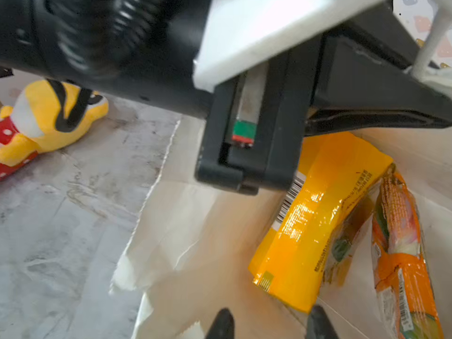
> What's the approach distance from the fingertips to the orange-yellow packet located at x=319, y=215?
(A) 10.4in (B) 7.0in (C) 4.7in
(C)
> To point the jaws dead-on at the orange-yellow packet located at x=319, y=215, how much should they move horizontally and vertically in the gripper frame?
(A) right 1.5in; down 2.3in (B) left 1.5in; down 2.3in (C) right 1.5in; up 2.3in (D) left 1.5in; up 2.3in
(A)
